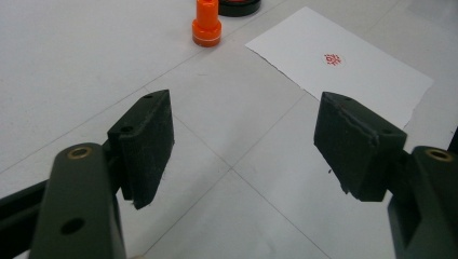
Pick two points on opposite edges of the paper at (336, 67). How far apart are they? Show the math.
Physical size ≈ 14.5 cm
Edge pixels: (270, 29), (412, 110)
Apparent size = sqrt((412 - 270)^2 + (110 - 29)^2) = 163 px
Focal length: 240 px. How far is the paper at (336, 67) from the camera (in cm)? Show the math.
Depth = focal length * physical size / apparent size = 240 * 14.5 / 163 = 21.3 cm
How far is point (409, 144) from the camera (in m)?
0.18
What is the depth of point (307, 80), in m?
0.20
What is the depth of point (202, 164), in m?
0.15
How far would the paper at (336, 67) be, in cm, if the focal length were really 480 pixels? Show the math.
Depth = focal length * physical size / apparent size = 480 * 14.5 / 163 = 42.7 cm
